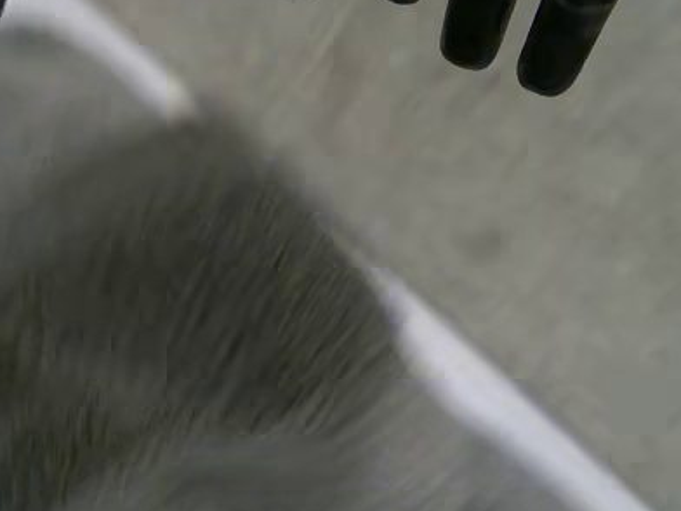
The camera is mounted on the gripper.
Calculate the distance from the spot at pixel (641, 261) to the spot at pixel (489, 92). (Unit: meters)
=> Around 0.164 m.
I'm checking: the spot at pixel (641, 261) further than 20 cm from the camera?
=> Yes.
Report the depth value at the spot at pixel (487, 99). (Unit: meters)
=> The spot at pixel (487, 99) sits about 0.530 m away.
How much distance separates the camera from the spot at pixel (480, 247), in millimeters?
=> About 548 mm from the camera.
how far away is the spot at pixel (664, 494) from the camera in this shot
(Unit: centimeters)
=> Around 52.4 cm.
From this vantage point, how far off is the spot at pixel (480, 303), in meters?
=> The camera is 0.555 m from the spot at pixel (480, 303).
